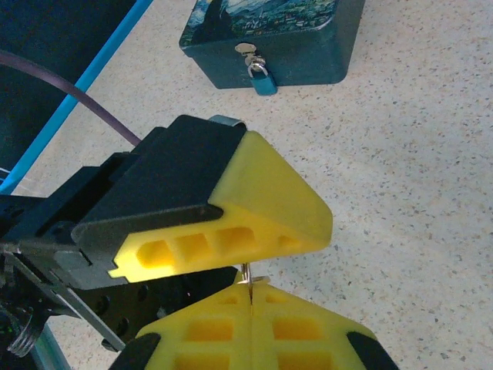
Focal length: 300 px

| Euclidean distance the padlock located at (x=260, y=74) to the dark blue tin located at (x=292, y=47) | 5.4 centimetres |
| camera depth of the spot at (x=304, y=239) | 8.3 centimetres |
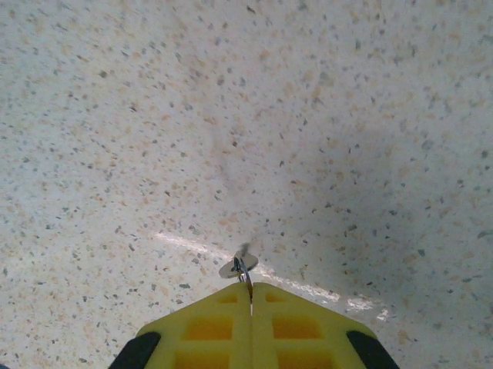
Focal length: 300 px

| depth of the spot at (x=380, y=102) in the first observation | 28.0 centimetres |
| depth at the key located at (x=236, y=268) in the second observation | 12.8 centimetres |
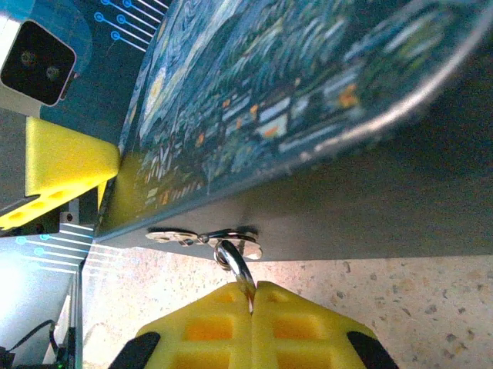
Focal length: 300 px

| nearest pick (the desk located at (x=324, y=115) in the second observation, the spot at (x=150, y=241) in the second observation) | the desk located at (x=324, y=115) in the second observation |
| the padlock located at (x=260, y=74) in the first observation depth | 32.2 centimetres |
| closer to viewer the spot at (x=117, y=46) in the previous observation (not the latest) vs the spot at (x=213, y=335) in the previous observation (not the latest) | the spot at (x=213, y=335) in the previous observation (not the latest) |
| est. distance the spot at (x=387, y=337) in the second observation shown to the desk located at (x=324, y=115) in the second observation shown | 9.1 centimetres |
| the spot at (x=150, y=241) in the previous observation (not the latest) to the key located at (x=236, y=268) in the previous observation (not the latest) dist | 4.8 centimetres |
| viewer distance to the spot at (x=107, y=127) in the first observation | 46.7 centimetres |
